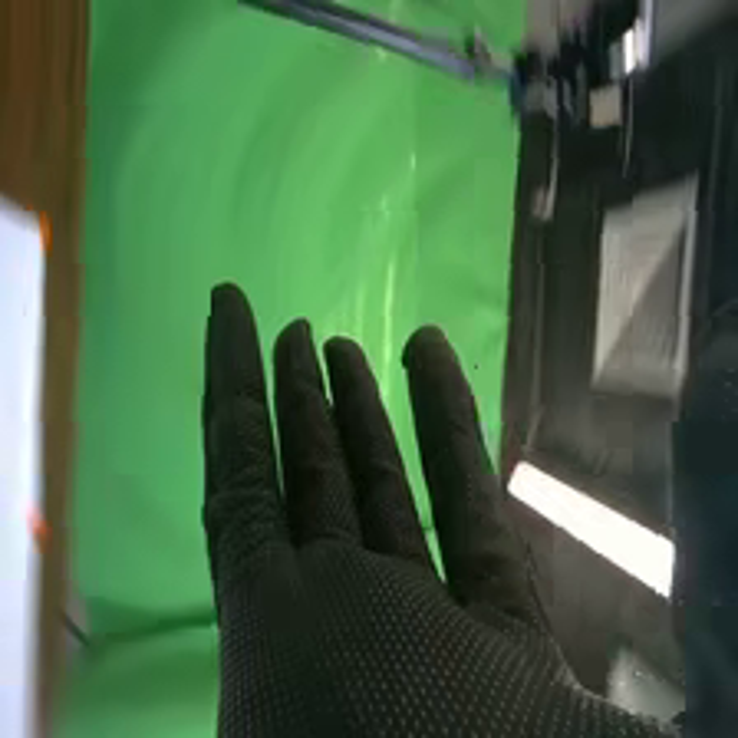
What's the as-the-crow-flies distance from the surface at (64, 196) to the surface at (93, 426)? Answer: 968 millimetres.
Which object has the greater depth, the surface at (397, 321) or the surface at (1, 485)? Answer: The surface at (397, 321).
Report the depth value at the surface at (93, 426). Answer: 1135 millimetres.
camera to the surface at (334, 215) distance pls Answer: 1376 millimetres.
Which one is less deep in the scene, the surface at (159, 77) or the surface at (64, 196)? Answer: The surface at (64, 196).
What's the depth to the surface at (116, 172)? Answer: 1160 millimetres.
